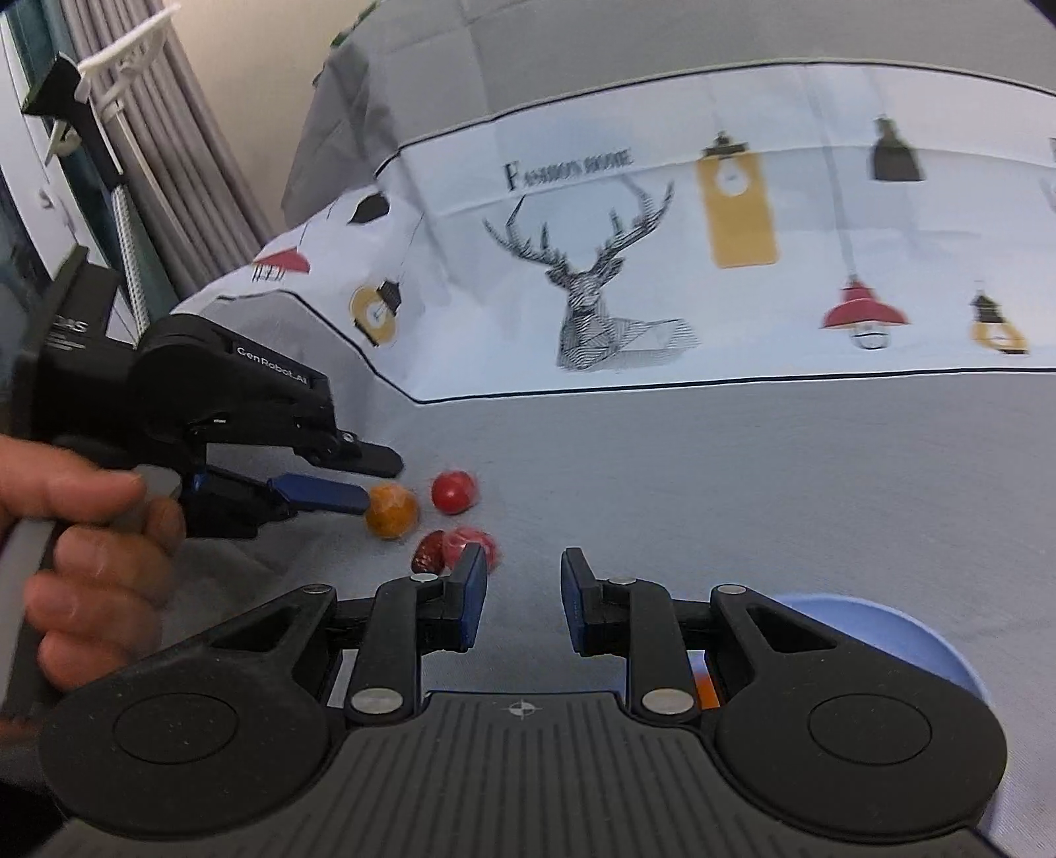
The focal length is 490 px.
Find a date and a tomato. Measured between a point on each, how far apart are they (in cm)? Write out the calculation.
Date: pixel (429, 551), depth ≈ 29.8 cm
Tomato: pixel (455, 492), depth ≈ 32.7 cm
Difference in the image plane ≈ 3.6 cm
Depth difference = 32.7 − 29.8 = 2.9 cm
Straight-line distance = √(difference in the image plane² + depth difference²) = √(3.6² + 2.9²) = 4.6 cm
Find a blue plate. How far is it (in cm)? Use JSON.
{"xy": [924, 644], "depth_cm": 15.0}
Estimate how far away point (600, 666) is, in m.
0.228
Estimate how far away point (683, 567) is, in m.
0.254
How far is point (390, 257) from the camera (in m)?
0.465
